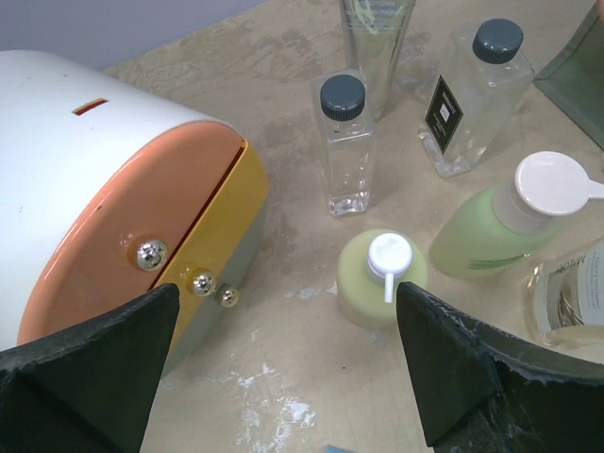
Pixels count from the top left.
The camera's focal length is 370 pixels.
Could you figure out which of the pale green pump bottle at pixel [383, 278] and the surface at [89, 328] is farther away?
Answer: The pale green pump bottle at pixel [383, 278]
Is the surface at [131, 428] farther from the camera than the surface at [245, 226], or is it the other way around?
Answer: The surface at [245, 226]
How much distance separates the camera from the surface at [105, 277]?
Answer: Approx. 0.211 meters
